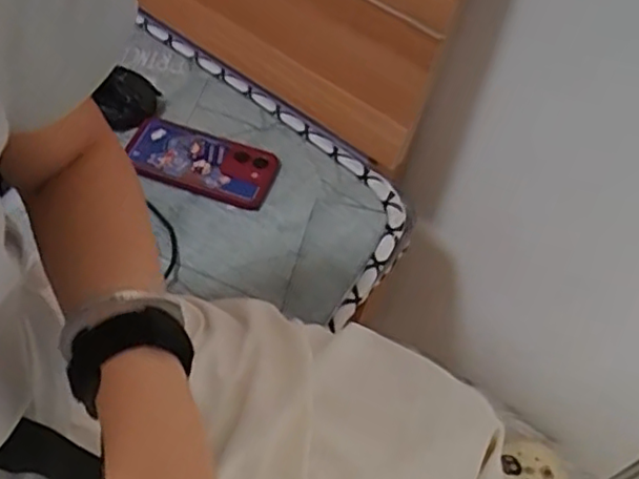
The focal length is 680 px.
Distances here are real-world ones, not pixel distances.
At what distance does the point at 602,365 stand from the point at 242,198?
1.737 ft

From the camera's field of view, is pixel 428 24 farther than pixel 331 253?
No

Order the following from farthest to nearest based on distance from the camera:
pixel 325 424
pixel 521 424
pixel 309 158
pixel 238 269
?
pixel 521 424, pixel 309 158, pixel 238 269, pixel 325 424

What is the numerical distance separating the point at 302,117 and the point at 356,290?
0.713ft

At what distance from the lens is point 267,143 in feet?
2.475

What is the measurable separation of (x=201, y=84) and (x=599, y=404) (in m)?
0.682

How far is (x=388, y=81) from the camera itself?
678mm

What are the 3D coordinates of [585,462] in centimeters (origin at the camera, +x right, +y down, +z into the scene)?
(38.8, 32.6, 101.8)

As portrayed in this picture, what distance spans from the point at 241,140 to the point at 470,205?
0.900 ft

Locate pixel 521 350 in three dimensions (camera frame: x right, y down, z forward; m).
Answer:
(0.280, 0.154, 0.964)

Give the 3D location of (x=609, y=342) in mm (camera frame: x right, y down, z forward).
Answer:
(361, 129, 875)

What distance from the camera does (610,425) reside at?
38.06 inches

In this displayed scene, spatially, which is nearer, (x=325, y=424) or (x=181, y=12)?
(x=325, y=424)

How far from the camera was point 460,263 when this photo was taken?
2.978 feet

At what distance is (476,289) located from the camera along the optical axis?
933 mm

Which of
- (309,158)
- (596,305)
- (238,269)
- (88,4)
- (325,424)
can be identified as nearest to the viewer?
(88,4)

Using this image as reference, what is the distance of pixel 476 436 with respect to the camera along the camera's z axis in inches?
22.60

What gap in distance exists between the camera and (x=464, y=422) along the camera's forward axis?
0.571 metres

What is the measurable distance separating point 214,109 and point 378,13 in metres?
0.233

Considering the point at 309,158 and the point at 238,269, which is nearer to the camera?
the point at 238,269

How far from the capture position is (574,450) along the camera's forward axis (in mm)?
1020

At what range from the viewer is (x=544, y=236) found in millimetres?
767

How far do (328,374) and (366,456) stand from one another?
7.5cm
